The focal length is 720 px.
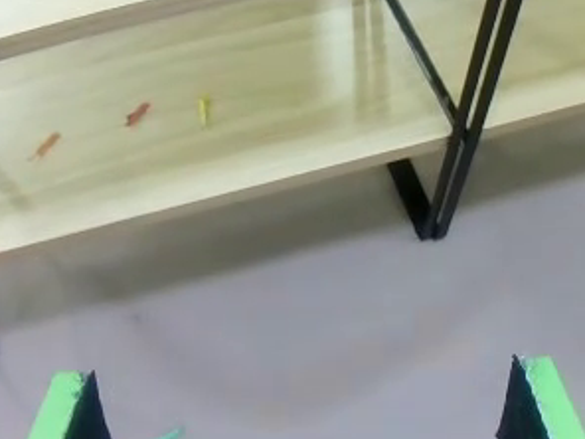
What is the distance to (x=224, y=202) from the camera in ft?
1.566

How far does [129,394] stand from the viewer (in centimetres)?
57.0

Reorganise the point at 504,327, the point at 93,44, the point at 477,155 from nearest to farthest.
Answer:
1. the point at 93,44
2. the point at 504,327
3. the point at 477,155

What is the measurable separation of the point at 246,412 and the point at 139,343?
4.26 inches

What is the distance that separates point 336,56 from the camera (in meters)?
0.529

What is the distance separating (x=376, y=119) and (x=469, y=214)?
187 millimetres

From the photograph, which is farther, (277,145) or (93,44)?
(93,44)

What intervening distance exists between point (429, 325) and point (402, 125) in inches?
7.36

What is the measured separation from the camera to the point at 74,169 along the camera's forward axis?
486 mm

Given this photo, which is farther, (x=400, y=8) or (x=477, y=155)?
(x=477, y=155)

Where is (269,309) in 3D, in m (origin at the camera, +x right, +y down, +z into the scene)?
(-0.019, 0.076, 0.603)

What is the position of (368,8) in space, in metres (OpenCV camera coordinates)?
(0.061, -0.168, 0.555)

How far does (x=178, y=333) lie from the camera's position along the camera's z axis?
0.595 metres

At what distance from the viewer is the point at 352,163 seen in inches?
19.05

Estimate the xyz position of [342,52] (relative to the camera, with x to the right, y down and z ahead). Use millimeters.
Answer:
(38, -126, 530)

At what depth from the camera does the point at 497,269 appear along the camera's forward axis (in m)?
0.615

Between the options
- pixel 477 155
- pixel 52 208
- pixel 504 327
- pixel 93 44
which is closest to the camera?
pixel 52 208

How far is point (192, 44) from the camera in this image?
1.764 feet

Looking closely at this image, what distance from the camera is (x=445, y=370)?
575 millimetres

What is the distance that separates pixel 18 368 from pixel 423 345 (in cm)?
34.6

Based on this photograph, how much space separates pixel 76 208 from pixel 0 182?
0.065 meters

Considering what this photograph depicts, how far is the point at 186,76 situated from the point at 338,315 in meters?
0.234

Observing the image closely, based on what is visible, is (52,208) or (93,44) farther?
(93,44)
